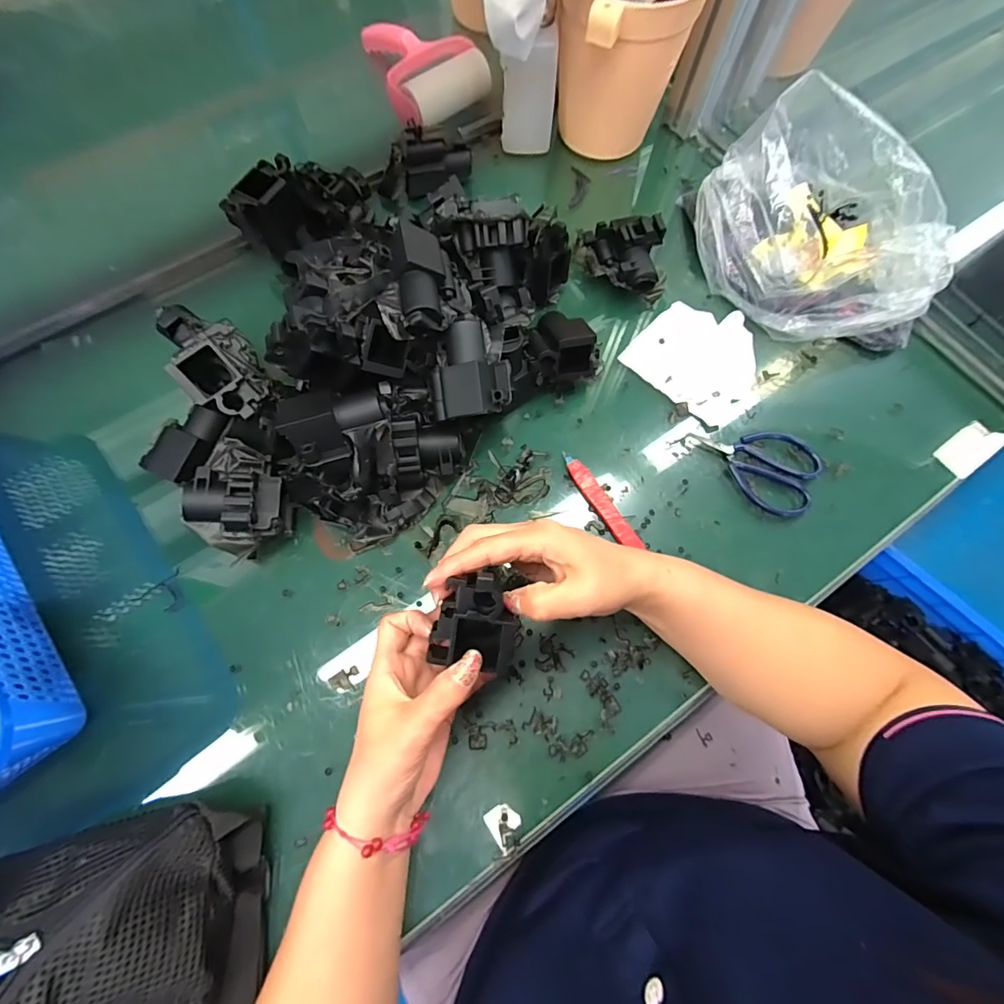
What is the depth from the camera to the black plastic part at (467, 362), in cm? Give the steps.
Edges: (468, 315), (468, 417)
Physical size across the view ≈ 8.0 cm
Apparent size = 417 - 315 = 102 px
Focal length ≈ 470 px
Distance = focal length * physical size / apparent size = 470 * 8.0 / 102 = 36.9 cm
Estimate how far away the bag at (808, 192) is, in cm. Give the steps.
Edges: (727, 151), (931, 303)
Physical size across the view ≈ 23.0 cm
Apparent size = sqrt((931 - 727)^2 + (303 - 151)^2) = 254 px
Distance = focal length * physical size / apparent size = 470 * 23.0 / 254 = 42.6 cm
